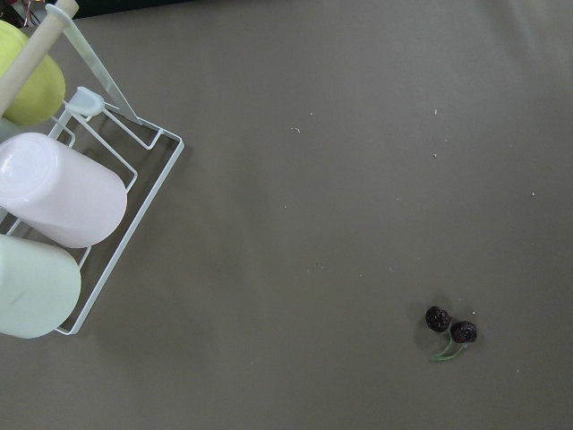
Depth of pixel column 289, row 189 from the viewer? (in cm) Maybe 45.9 cm.
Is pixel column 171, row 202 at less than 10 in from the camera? No.
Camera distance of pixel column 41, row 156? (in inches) Estimated at 11.4 in.
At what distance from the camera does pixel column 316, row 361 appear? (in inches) 16.4 in.
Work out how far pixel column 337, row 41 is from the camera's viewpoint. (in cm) Looks like 50.8 cm.
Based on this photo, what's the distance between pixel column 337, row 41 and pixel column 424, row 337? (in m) They're about 0.356 m apart.
